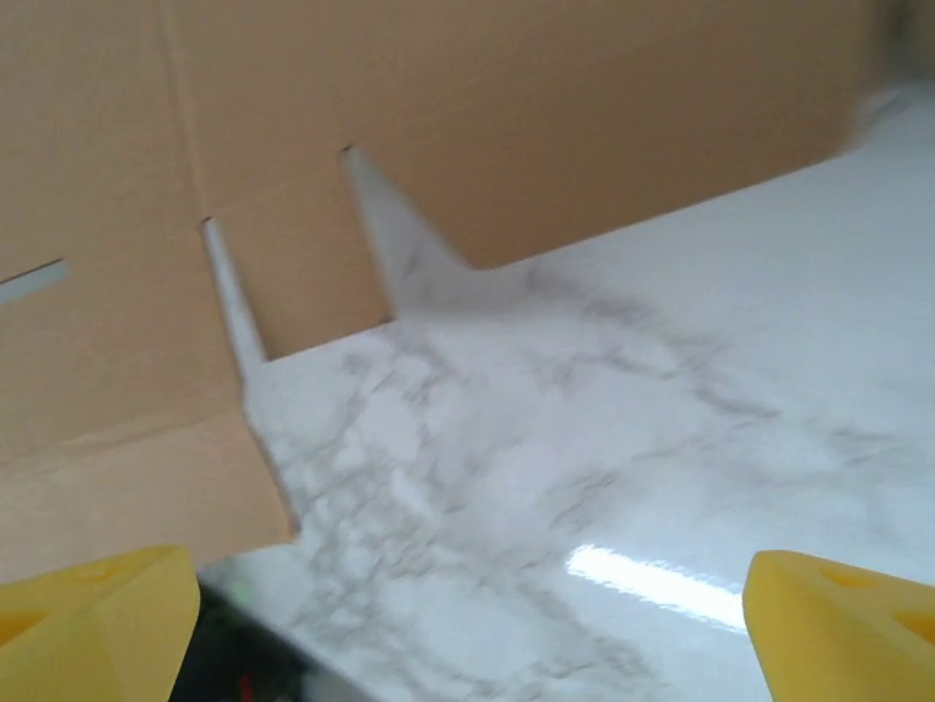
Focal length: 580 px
State the lateral offset of the cardboard at pixel (119, 432) with respect to the gripper tips.
(A) right 111mm
(B) left 111mm
B
Would a 200mm advance of the TCP along its approach vector fall short of the cardboard at pixel (119, 432)?
(A) Yes
(B) No
B
